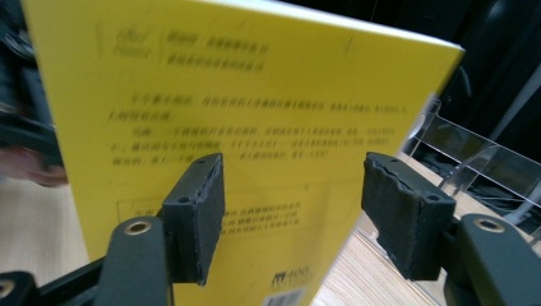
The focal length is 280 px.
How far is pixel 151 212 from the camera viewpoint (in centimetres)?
11.8

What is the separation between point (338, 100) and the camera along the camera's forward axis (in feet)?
0.397

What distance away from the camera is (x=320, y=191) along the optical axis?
0.485 ft

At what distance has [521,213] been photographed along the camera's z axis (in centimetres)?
157.9

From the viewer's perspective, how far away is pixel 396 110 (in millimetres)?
137

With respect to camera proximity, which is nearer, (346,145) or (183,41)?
(183,41)

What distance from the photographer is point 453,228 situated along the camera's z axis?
0.069m

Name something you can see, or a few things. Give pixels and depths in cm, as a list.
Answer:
- yellow back cover [255,83]: 10.4 cm

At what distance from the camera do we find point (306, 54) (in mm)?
104

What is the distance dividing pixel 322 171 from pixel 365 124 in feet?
0.102

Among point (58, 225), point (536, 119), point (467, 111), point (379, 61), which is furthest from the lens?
point (467, 111)

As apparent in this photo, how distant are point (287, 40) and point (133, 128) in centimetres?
6.3

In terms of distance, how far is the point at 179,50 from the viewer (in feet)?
0.291

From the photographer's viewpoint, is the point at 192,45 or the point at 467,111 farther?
the point at 467,111

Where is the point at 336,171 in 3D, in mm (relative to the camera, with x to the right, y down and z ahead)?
(34, 10, 144)

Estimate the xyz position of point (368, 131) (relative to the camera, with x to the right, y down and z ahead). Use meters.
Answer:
(0.049, -0.010, 0.138)

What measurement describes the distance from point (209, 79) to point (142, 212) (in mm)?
63
